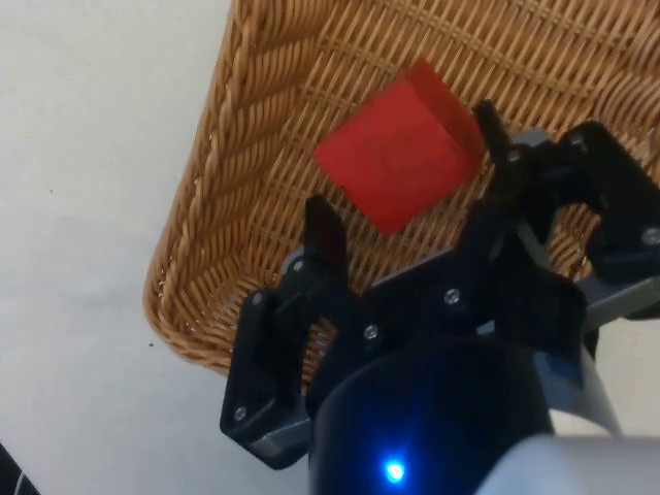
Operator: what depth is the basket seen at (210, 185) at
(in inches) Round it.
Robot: 11 in.
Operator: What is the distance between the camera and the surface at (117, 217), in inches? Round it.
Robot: 15 in.
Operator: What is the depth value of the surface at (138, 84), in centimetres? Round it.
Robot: 34 cm.
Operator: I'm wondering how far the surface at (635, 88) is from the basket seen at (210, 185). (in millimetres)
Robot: 195 mm.
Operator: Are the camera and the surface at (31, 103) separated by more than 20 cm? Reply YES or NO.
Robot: YES.
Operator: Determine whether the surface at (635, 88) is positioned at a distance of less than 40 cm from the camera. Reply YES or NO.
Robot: YES.
